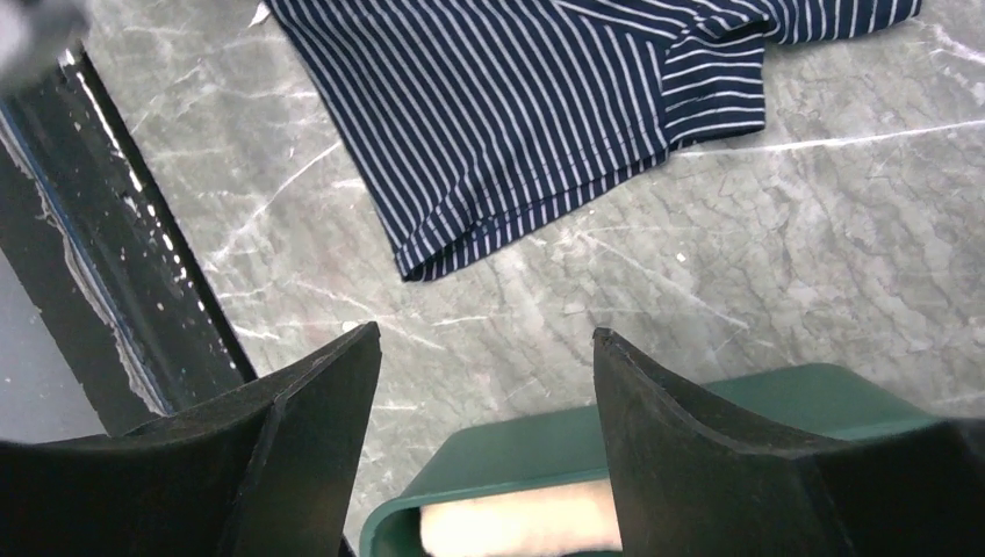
[request] How far in front of the end effector tip, along its axis, is the striped cloth near (508, 103)? Answer in a sentence.
[reply] Measured along the approach axis, the fingertips are short of the striped cloth near (508, 103) by 14.1 cm.
[request] How much left-right adjustment before the fingers are lined up with the striped cloth near (508, 103)? Answer in a sentence.
[reply] The left/right displacement of the striped cloth near (508, 103) relative to the tool tip is 0.8 cm to the right.
